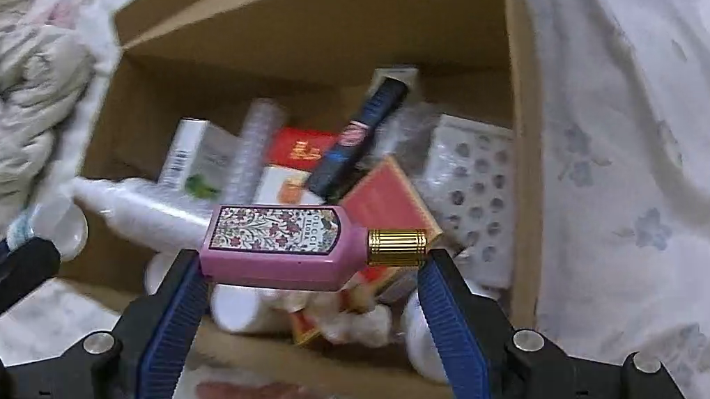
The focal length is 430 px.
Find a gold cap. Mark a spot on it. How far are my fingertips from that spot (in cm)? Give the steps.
Where the fingertips would meet: at (314, 262), depth ≈ 12.9 cm
Gold cap: at (396, 248), depth ≈ 11.5 cm
Forward = object depth − fingertip depth = 11.5 − 12.9 = -1.4 cm
Right of the fingertips ≈ 2.3 cm
Down from the fingertips ≈ -0.8 cm
Total distance = √(forward² + right² + down²) = √((-1.4)² + 2.3² + (-0.8)²) = 2.8 cm
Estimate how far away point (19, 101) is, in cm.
51.3
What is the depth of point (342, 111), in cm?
29.2
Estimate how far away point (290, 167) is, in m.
0.264
